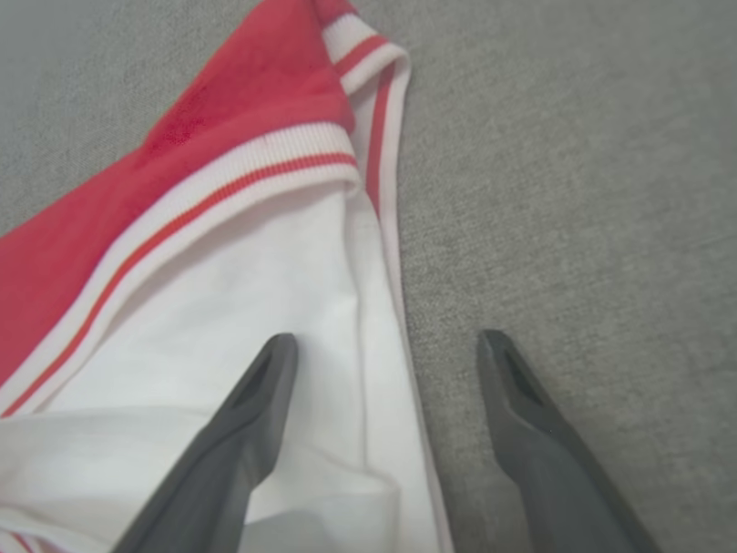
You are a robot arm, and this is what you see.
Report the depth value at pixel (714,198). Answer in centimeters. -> Close to 8.1 centimeters.
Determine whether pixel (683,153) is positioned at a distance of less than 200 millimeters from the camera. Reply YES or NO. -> YES.
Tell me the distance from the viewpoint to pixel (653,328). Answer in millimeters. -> It's roughly 81 millimeters from the lens.
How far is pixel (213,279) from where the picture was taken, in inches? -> About 4.5 inches from the camera.
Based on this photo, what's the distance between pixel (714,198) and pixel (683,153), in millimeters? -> It comes to 11 millimeters.
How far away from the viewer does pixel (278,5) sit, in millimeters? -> It's about 108 millimeters away.
